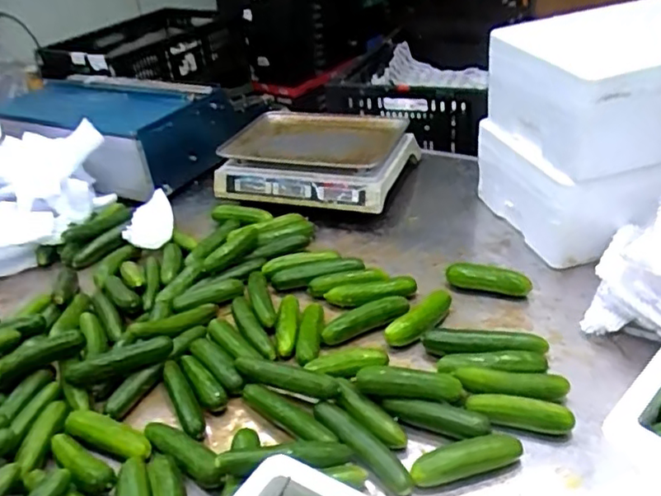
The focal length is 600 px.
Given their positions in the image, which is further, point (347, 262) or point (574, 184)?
point (347, 262)

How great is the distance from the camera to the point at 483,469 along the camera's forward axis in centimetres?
63.6

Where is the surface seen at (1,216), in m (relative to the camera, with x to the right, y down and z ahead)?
(-0.643, -0.062, 1.173)

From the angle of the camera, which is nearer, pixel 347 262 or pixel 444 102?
pixel 347 262

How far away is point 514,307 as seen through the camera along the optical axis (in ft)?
2.828

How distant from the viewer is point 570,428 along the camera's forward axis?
0.666 metres

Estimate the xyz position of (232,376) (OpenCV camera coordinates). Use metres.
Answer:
(-0.127, 0.165, 0.775)

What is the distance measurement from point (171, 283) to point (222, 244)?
10.6 centimetres

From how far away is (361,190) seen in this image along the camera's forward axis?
3.564ft

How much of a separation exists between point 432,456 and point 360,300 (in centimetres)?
29.6

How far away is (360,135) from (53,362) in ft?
2.332

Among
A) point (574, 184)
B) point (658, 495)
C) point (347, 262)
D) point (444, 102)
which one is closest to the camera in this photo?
point (658, 495)

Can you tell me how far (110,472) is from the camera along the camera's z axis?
0.655 m

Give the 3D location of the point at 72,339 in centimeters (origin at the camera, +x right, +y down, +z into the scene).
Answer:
(-35.8, 12.7, 83.5)

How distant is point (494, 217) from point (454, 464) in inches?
21.19

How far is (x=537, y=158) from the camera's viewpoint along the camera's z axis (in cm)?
89.0

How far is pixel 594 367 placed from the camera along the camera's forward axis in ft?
2.530

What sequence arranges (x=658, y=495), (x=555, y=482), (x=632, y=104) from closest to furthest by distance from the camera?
(x=658, y=495) → (x=555, y=482) → (x=632, y=104)

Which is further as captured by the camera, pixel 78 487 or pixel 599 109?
pixel 599 109

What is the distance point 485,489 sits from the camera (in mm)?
641

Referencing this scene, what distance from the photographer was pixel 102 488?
25.37 inches

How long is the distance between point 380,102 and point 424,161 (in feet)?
0.549

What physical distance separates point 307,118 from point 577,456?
0.872m
